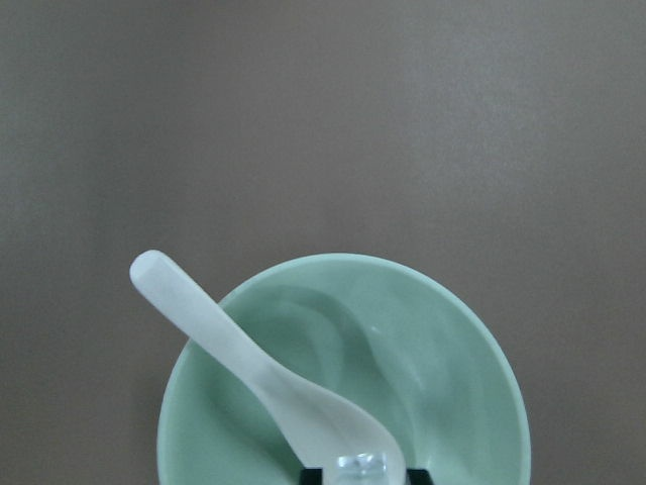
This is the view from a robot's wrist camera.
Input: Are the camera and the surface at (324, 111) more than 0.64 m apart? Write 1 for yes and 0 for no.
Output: 0
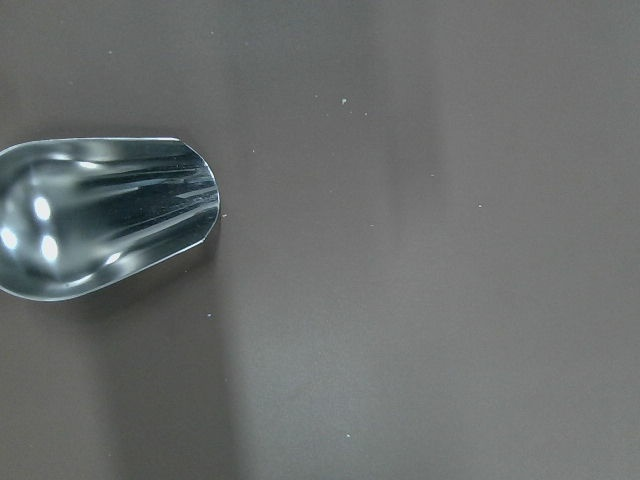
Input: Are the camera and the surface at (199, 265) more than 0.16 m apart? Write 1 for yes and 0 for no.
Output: 1
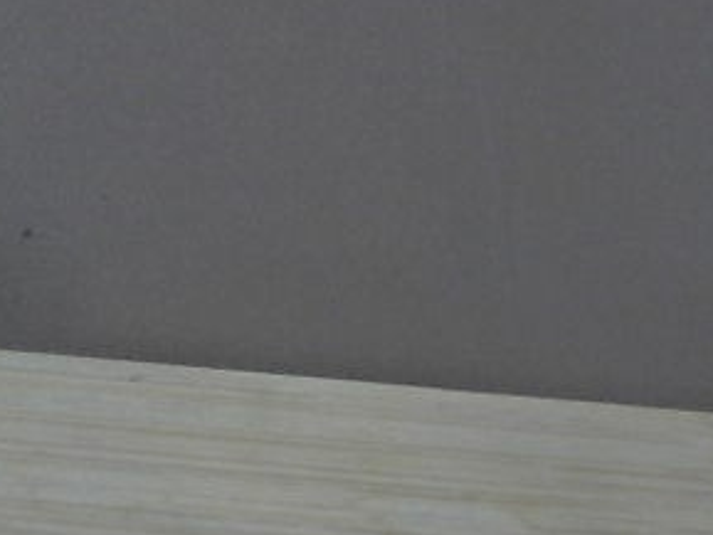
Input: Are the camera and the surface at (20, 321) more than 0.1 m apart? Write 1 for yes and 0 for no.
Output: 1
